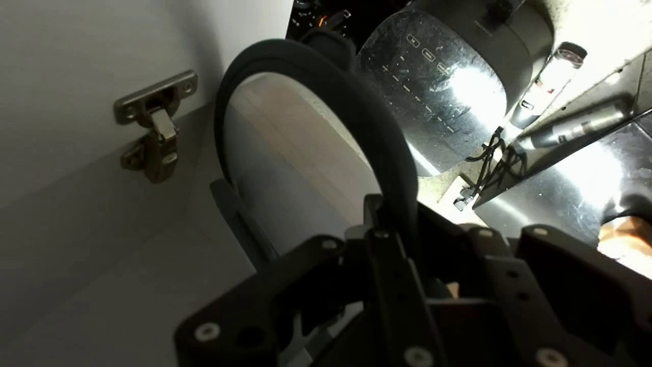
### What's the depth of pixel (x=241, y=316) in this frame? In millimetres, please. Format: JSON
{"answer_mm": 90}

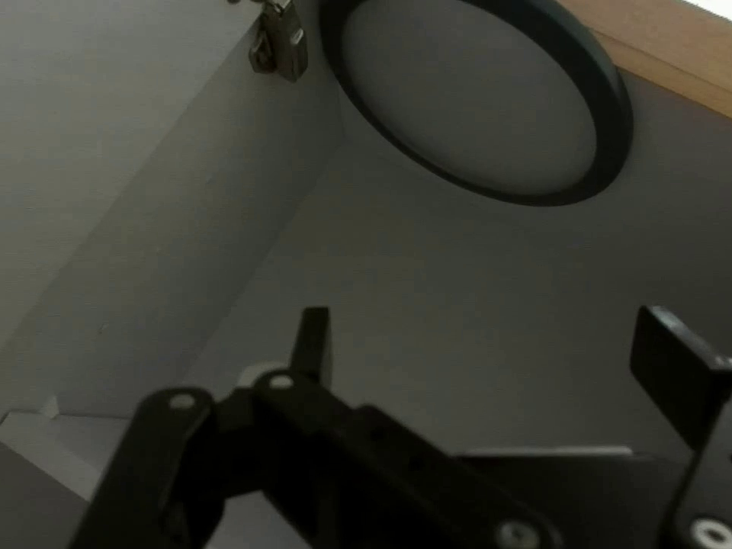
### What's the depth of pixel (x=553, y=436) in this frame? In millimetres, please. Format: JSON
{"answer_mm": 517}

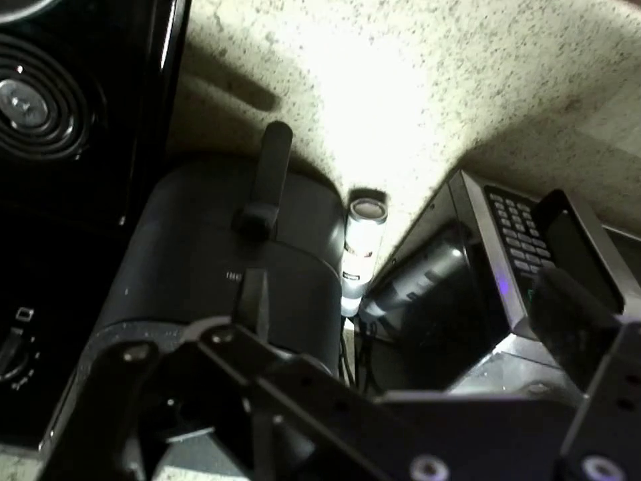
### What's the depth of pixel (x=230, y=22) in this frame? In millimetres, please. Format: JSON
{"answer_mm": 534}

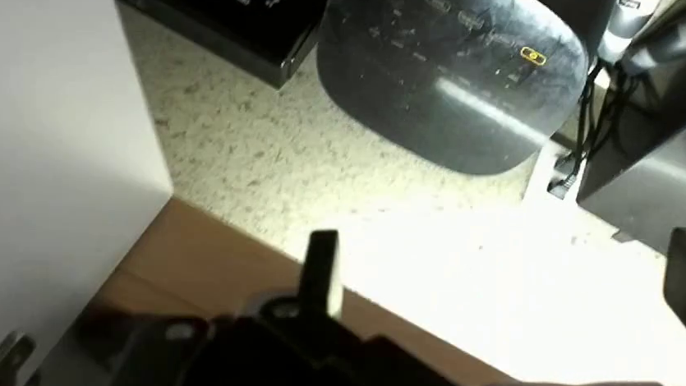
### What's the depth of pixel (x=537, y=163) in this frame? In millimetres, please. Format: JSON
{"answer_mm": 774}

